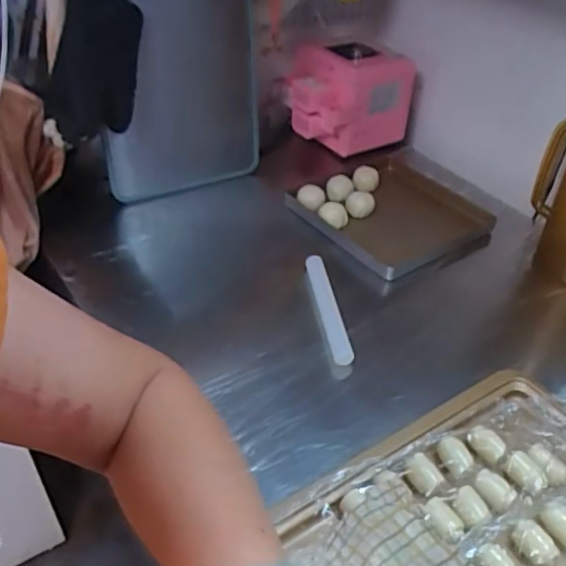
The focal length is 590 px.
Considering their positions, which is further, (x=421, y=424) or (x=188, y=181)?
(x=188, y=181)

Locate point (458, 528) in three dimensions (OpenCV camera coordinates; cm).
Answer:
(17.8, 25.0, 58.0)

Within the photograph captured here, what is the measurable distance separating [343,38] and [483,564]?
1.048 m

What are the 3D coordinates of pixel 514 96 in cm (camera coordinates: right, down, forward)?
(47.8, -38.3, 120.9)

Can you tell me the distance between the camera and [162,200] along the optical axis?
1.117 meters

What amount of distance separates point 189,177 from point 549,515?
806 mm

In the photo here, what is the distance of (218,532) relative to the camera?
0.910ft

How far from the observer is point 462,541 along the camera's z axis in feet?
1.865

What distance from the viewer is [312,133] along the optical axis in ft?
4.018

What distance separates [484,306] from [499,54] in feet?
1.787

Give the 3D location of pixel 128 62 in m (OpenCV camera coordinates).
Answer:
(-0.235, -0.339, 0.953)

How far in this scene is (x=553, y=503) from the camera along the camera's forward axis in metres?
0.601

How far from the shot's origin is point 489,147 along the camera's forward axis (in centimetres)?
131.9

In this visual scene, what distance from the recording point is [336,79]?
1133 mm

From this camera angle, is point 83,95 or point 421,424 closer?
point 421,424

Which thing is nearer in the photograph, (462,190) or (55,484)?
(462,190)

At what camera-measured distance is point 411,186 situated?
115.7cm

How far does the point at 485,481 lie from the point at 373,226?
556 millimetres

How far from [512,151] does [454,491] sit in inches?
35.98

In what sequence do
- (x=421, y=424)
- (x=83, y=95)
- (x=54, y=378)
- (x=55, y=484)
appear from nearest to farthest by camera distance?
(x=54, y=378)
(x=421, y=424)
(x=83, y=95)
(x=55, y=484)

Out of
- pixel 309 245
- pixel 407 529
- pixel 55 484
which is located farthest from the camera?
pixel 55 484

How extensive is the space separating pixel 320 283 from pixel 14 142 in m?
0.509

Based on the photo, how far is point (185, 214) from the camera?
111.5cm
